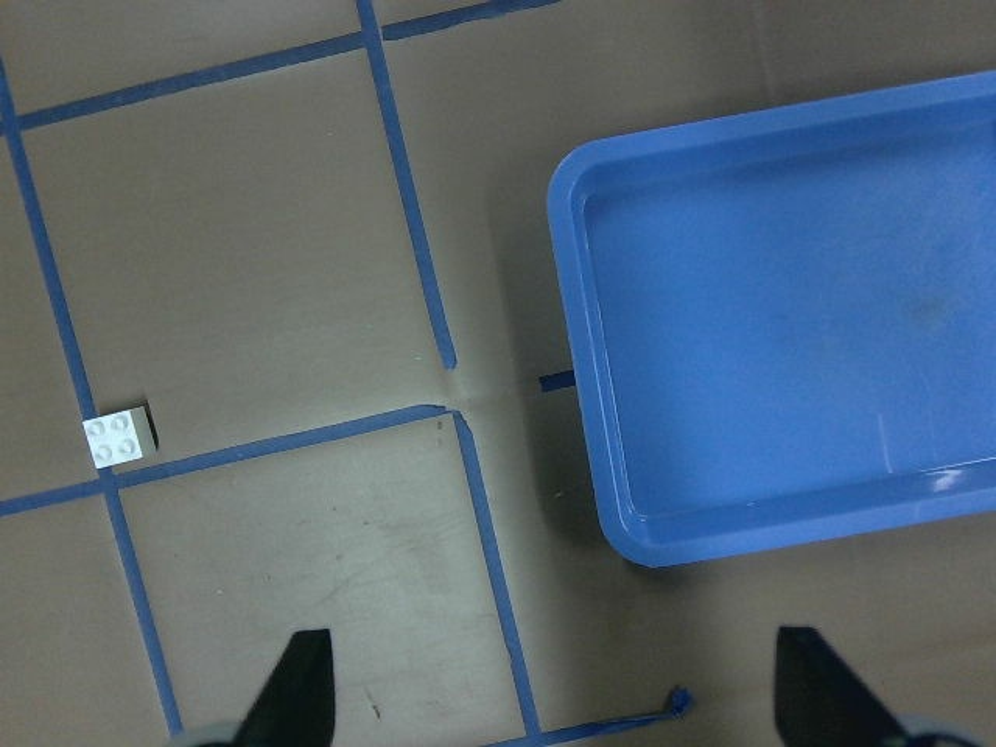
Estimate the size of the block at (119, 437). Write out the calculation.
Actual size ≈ 4.2 cm
Endpoints: (90, 445), (150, 429)
Size in the image = √((150 - 90)² + (445 - 429)²) = 62 px
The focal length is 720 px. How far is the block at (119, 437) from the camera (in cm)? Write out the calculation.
Depth = focal length × actual size / size in the image = 720 × 4.2 / 62 = 48.8 cm
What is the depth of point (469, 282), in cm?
47.2
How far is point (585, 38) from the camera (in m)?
0.458
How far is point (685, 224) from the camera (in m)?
0.466
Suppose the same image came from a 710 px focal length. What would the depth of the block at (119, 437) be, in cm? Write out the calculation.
Depth = focal length × actual size / size in the image = 710 × 4.2 / 62 = 48.1 cm
